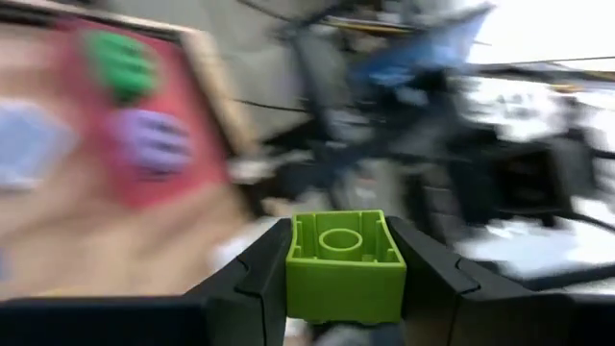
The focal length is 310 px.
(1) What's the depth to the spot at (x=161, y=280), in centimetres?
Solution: 44.4 centimetres
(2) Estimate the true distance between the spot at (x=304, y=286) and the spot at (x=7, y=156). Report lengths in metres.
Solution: 0.385 metres
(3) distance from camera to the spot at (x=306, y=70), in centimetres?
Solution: 107.1 centimetres
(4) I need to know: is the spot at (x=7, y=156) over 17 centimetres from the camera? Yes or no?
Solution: yes
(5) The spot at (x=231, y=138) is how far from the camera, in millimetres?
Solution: 715 millimetres
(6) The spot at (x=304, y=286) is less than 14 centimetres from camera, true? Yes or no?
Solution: yes
